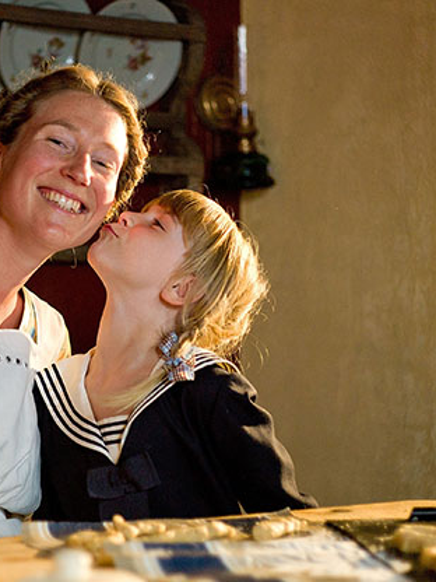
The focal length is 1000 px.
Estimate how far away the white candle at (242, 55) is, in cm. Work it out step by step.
Edge pixels: (242, 24), (242, 94)
Physical size ≈ 21.7 cm
Size in pixels = 94 − 24 = 70 px
Distance from the camera = focal length × physical size / size in pixels = 1000 × 21.7 / 70 = 310.0 cm
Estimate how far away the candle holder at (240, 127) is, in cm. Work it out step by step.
Edge pixels: (216, 76), (246, 192)
Physical size ≈ 36.3 cm
Size in pixels = √((246 − 216)² + (192 − 76)²) = 120 px
Distance from the camera = focal length × physical size / size in pixels = 1000 × 36.3 / 120 = 302.5 cm
